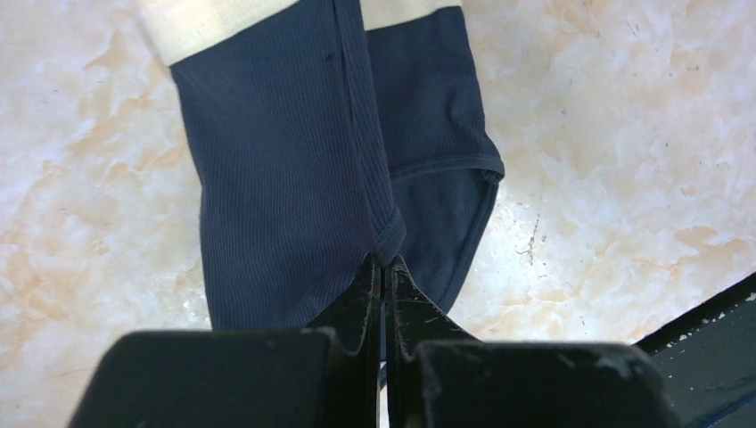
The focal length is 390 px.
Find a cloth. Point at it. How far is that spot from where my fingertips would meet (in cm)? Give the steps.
Where the fingertips would meet: pixel (384, 264), depth ≈ 14.9 cm
Cloth: pixel (345, 155), depth ≈ 18.0 cm
Ahead = object depth - fingertip depth = 18.0 - 14.9 = 3.1 cm
Right of the fingertips ≈ -1.8 cm
Down from the fingertips ≈ -4.7 cm
Total distance = sqrt(ahead^2 + right^2 + down^2) = sqrt(3.1^2 + (-1.8)^2 + (-4.7)^2) = 5.9 cm
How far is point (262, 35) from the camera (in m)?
0.196
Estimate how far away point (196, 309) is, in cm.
22.3
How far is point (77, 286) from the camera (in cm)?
21.5
